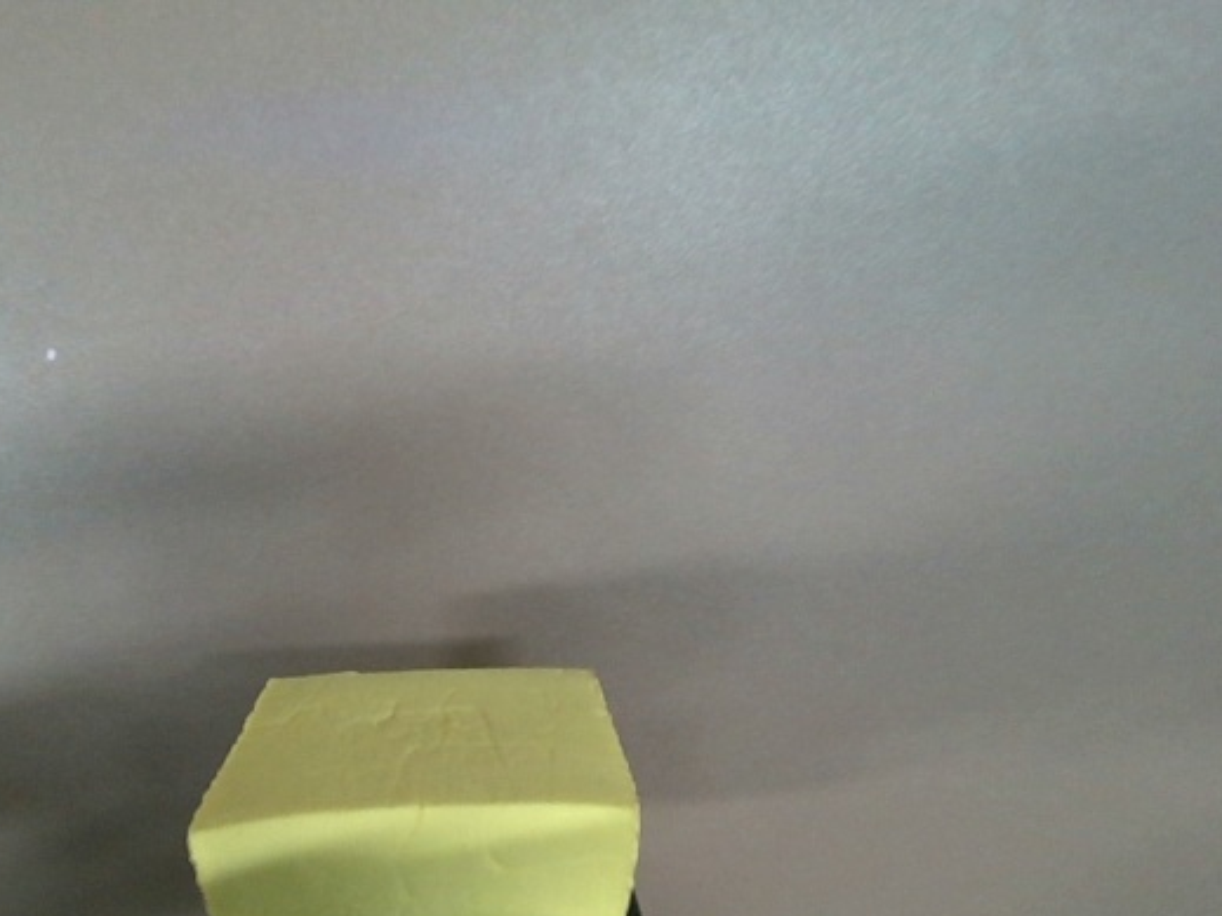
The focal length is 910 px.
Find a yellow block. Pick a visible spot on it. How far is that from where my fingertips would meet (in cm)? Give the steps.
Where the fingertips would meet: at (435, 900), depth ≈ 16.4 cm
Yellow block: at (413, 837), depth ≈ 12.2 cm
Ahead = object depth - fingertip depth = 12.2 - 16.4 = -4.2 cm
Right of the fingertips ≈ 0.0 cm
Down from the fingertips ≈ -2.4 cm
Distance = √(ahead² + right² + down²) = √((-4.2)² + 0.0² + (-2.4)²) = 4.8 cm
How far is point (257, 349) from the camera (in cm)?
20.3
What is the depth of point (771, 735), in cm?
22.9
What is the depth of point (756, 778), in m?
0.23
